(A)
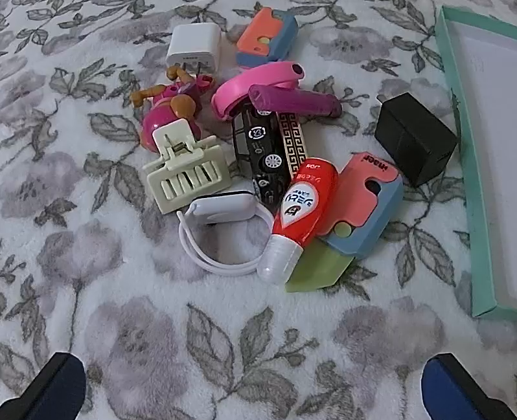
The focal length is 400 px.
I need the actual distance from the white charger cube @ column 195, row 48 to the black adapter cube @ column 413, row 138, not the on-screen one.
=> In the real scene, the white charger cube @ column 195, row 48 and the black adapter cube @ column 413, row 138 are separated by 186 millimeters, point to point.
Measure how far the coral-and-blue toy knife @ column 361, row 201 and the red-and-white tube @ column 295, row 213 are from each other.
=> The distance from the coral-and-blue toy knife @ column 361, row 201 to the red-and-white tube @ column 295, row 213 is 49 millimeters.
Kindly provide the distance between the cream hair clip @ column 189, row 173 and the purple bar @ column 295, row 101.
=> The distance separating the cream hair clip @ column 189, row 173 and the purple bar @ column 295, row 101 is roughly 87 millimeters.
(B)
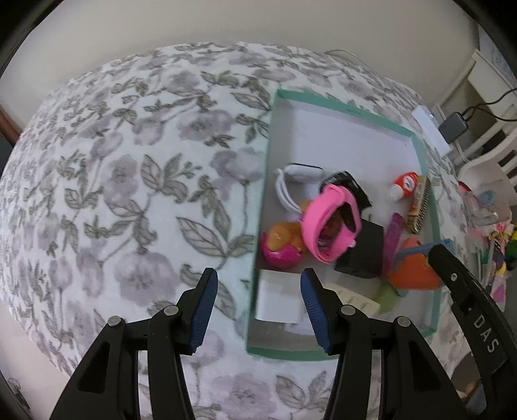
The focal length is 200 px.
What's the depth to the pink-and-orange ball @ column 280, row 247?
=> In camera coordinates, the pink-and-orange ball @ column 280, row 247 has a depth of 151 millimeters.
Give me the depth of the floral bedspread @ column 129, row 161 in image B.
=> Seen from the camera, the floral bedspread @ column 129, row 161 in image B lies at a depth of 210 millimeters.
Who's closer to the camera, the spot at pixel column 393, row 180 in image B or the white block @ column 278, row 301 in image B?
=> Comparing the spot at pixel column 393, row 180 in image B with the white block @ column 278, row 301 in image B, the nearer to the camera is the white block @ column 278, row 301 in image B.
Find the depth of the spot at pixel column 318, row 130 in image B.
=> The z-distance from the camera to the spot at pixel column 318, row 130 in image B is 233 millimeters.
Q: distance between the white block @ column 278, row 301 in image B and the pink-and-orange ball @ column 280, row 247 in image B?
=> The estimated distance from the pink-and-orange ball @ column 280, row 247 in image B to the white block @ column 278, row 301 in image B is 44 millimeters.
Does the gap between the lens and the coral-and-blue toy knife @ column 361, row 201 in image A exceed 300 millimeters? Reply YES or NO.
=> NO
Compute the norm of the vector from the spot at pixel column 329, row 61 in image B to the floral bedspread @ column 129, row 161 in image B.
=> Going straight from the spot at pixel column 329, row 61 in image B to the floral bedspread @ column 129, row 161 in image B covers 434 millimeters.
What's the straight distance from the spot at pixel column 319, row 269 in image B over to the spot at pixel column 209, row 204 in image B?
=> The distance from the spot at pixel column 319, row 269 in image B to the spot at pixel column 209, row 204 in image B is 129 millimeters.
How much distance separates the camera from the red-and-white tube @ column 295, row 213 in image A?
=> Relative to the camera, the red-and-white tube @ column 295, row 213 in image A sits at a depth of 217 millimeters.
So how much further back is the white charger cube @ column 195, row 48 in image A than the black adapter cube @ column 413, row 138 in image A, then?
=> The range offset of the white charger cube @ column 195, row 48 in image A beyond the black adapter cube @ column 413, row 138 in image A is 66 millimeters.
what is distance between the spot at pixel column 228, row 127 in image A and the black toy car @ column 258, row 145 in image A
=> The spot at pixel column 228, row 127 in image A and the black toy car @ column 258, row 145 in image A are 55 millimeters apart.
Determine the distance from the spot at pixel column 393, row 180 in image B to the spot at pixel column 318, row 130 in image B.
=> In the real scene, the spot at pixel column 393, row 180 in image B and the spot at pixel column 318, row 130 in image B are separated by 122 millimeters, point to point.
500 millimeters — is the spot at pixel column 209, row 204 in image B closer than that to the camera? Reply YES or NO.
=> YES
